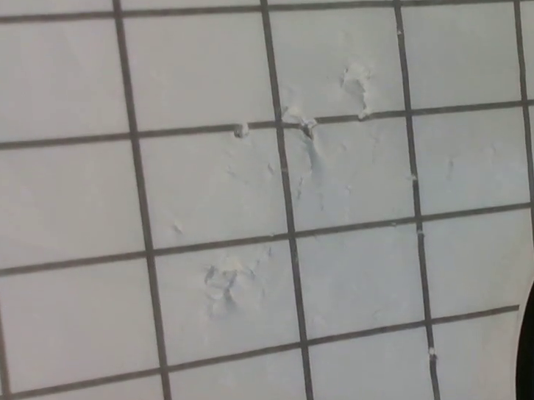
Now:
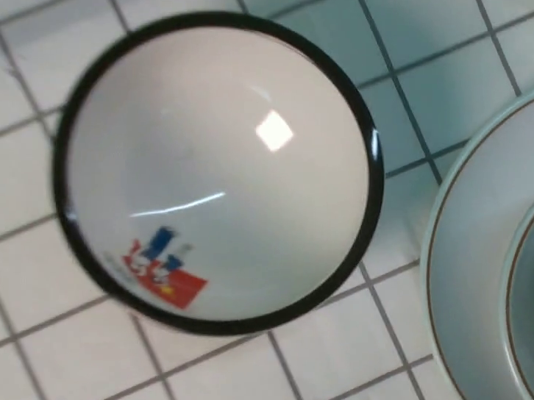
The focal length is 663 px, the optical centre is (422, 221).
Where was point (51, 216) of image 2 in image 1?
out of view
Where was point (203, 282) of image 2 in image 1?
out of view
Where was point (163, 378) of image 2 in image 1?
out of view
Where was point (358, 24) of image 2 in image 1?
out of view
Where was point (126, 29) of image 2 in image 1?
out of view
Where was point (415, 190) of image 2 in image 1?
out of view
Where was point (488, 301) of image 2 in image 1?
out of view
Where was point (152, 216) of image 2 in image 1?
out of view
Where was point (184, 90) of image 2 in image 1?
out of view
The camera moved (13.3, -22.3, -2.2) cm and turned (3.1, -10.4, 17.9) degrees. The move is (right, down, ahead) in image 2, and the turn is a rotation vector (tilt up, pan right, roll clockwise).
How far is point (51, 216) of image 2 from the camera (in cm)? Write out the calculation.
Match in image 1: out of view, so can't triangulate
Depth by eye ≈ 27.6 cm
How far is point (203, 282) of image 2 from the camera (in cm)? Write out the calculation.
Match in image 1: out of view, so can't triangulate
Depth by eye ≈ 25.2 cm
